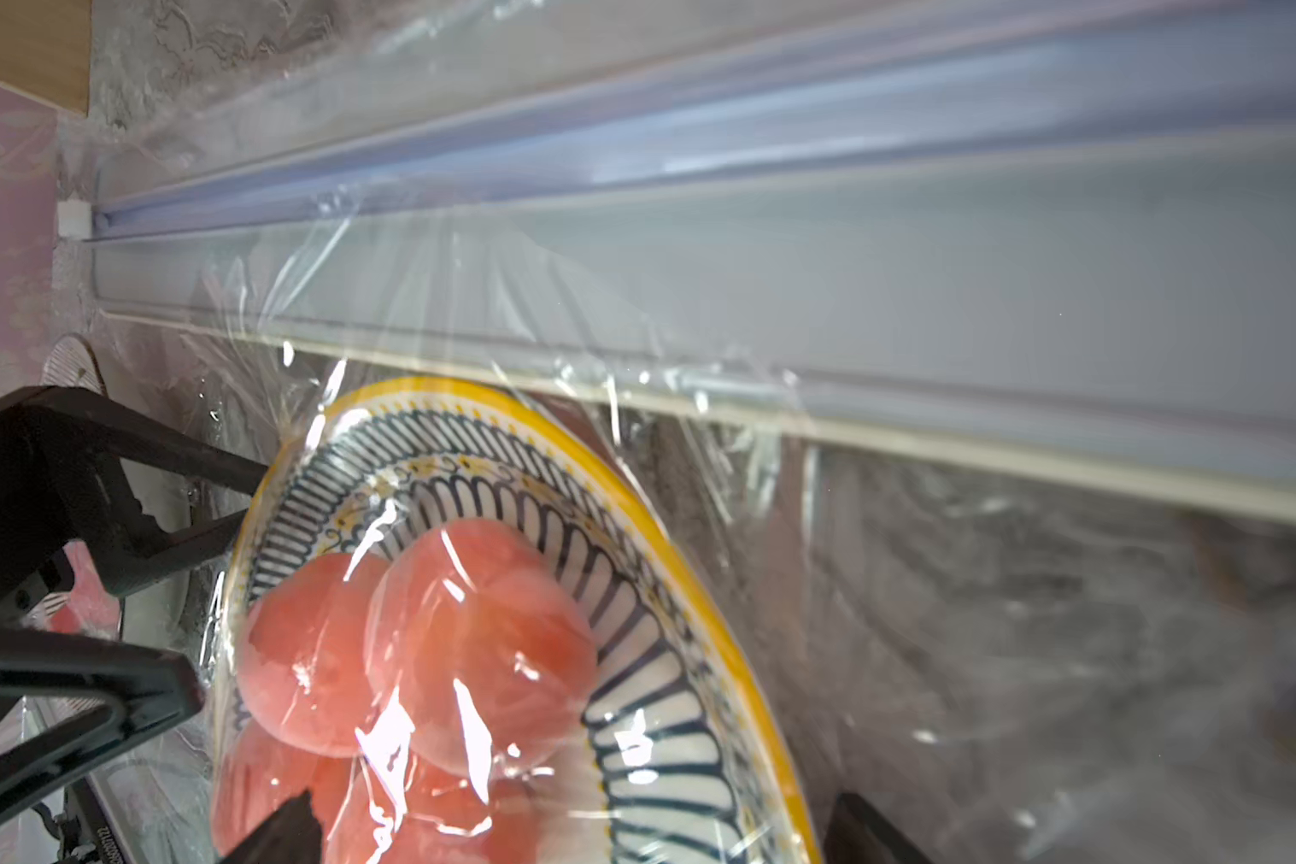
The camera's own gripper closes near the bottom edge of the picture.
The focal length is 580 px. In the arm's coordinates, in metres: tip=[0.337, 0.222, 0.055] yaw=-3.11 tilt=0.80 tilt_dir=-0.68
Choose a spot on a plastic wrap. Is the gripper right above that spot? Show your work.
Plastic wrap: pixel (1078, 673)
Spot straight below the gripper: (647, 774)
Gap right in the picture ≈ 0.066 m
Gap up in the picture ≈ 0.026 m
Picture right, in the arm's axes = (cos(yaw), sin(yaw)) = (cos(-3.11), sin(-3.11)) = (-1.000, -0.032)
Picture up, in the arm's axes = (-sin(yaw), cos(yaw)) = (0.032, -1.000)
Move = gap right · picture right + gap up · picture up = 0.066 · (-1.000, -0.032) + 0.026 · (0.032, -1.000) = (-0.065, -0.028) m
New position = tip + move = (0.337, 0.222) + (-0.065, -0.028) = (0.272, 0.194) m
Distance to move = √((-0.065)² + (-0.028)²) = 0.071 m
Lined up (within 0.02 m)? 0.071 ≥ 0.02, so no
